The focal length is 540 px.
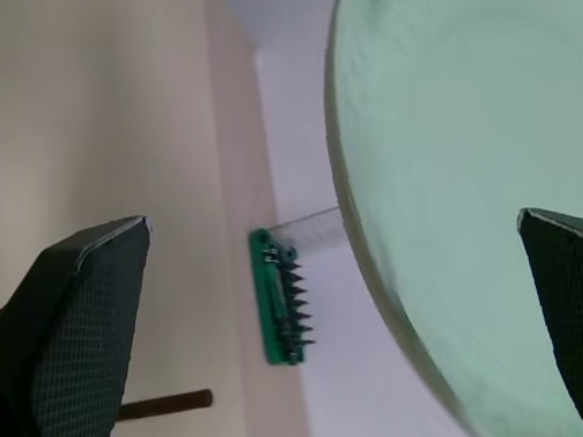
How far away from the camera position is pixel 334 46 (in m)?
0.139

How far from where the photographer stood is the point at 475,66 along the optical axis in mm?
166

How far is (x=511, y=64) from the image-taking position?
0.572ft

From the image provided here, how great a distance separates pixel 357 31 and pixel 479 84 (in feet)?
0.164

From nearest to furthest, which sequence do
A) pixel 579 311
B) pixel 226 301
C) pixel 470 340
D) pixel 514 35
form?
pixel 579 311 → pixel 470 340 → pixel 514 35 → pixel 226 301

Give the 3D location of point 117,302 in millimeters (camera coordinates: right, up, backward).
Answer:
(-27, -13, -84)

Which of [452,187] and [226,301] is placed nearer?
[452,187]

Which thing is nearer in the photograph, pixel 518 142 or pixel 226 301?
pixel 518 142

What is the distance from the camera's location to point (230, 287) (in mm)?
551

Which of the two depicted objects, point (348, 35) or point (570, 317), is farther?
point (348, 35)

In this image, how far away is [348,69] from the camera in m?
0.137

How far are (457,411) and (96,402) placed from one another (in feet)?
0.285

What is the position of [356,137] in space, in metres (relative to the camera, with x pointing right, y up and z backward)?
(0.016, 0.020, -0.133)

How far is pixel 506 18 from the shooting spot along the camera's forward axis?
176 mm

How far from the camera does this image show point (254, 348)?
1.882 ft

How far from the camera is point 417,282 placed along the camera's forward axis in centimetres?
12.7

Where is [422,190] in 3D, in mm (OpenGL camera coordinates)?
(34, 7, -140)

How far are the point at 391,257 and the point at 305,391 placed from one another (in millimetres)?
592

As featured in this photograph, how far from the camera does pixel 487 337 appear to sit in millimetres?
131

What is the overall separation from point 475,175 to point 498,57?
0.150ft

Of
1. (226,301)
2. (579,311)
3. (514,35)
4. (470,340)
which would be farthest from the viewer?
(226,301)

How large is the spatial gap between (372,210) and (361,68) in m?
0.038

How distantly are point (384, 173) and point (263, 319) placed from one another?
0.492 m
